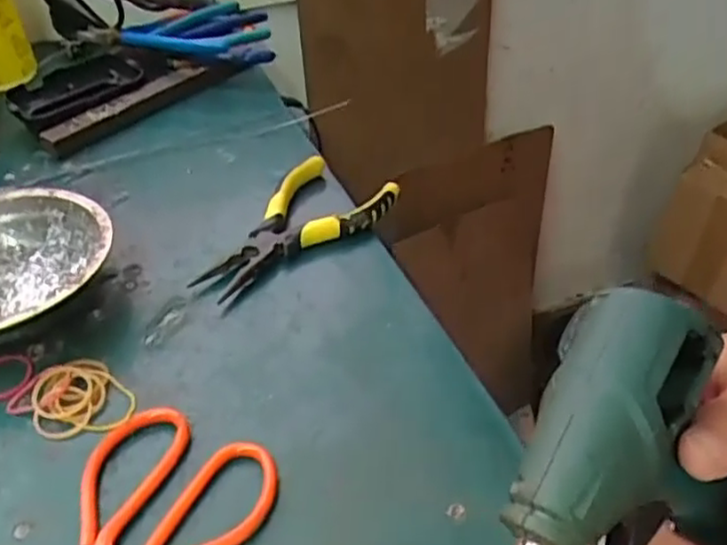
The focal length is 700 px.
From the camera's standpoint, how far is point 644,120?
3.218 ft

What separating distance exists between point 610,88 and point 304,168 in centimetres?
56.2

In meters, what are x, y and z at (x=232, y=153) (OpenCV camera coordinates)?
(-0.099, -0.090, 0.531)

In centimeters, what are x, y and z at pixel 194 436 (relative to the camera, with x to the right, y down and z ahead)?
(-8.4, 8.2, 35.1)

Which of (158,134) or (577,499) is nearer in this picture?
(577,499)

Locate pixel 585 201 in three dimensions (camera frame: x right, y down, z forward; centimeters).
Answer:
(33.6, -10.8, 105.7)

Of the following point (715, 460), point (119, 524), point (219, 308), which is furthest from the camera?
point (219, 308)

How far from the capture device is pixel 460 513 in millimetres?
319

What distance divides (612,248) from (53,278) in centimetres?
93.7

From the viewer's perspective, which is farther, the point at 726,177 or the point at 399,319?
the point at 726,177

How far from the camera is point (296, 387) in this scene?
37.7 cm

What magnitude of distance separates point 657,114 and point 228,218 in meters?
0.74

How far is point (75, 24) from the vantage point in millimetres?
623

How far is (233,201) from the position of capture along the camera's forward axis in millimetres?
488

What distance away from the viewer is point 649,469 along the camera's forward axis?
0.21 meters

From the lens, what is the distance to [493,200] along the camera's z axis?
3.054ft

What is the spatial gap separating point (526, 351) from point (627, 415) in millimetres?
980

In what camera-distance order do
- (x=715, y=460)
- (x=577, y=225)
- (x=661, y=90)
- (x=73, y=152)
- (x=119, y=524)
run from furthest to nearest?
(x=577, y=225) → (x=661, y=90) → (x=73, y=152) → (x=119, y=524) → (x=715, y=460)

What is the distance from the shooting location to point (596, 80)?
870mm

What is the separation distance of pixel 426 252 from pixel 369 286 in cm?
51.8

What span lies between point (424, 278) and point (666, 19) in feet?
1.45

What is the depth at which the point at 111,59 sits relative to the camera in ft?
1.92

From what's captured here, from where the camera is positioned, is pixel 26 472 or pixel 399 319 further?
pixel 399 319
